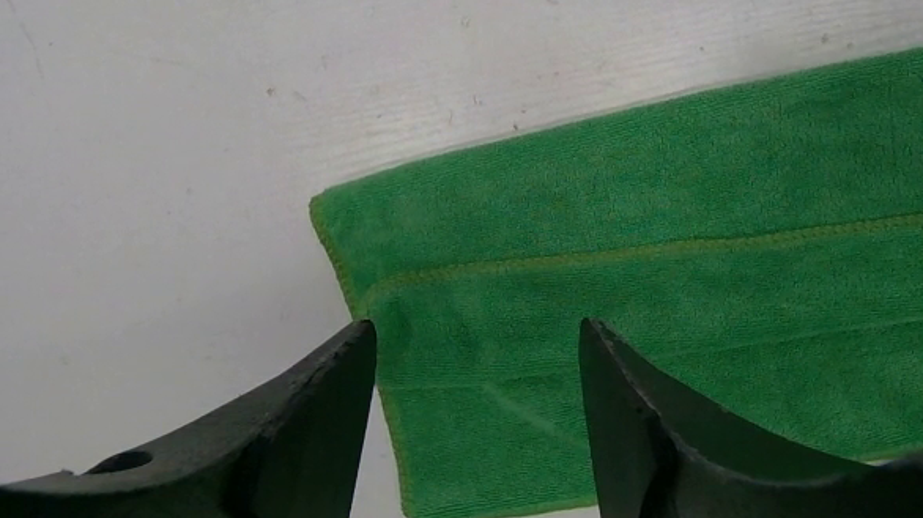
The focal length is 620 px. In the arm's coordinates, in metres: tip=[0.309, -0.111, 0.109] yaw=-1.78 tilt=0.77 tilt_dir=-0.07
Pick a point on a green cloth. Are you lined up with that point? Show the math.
Green cloth: pixel (791, 236)
Where the gripper would land if lowered vertically: (521, 270)
Error right in the image ~ 0.101 m
Error up in the image ~ 0.014 m
Image right, in the arm's axes = (cos(yaw), sin(yaw)) = (cos(-1.78), sin(-1.78)) = (-0.208, -0.978)
Image up, in the arm's axes = (-sin(yaw), cos(yaw)) = (0.978, -0.208)
Move = error right * image right + error up * image up = 0.101 * (-0.208, -0.978) + 0.014 * (0.978, -0.208) = (-0.007, -0.102) m
New position = tip + move = (0.309, -0.111) + (-0.007, -0.102) = (0.302, -0.213) m
Length of the move = sqrt((-0.007)**2 + (-0.102)**2) = 0.102 m
Lined up (within 0.02 m)? 0.102 >= 0.02, so no
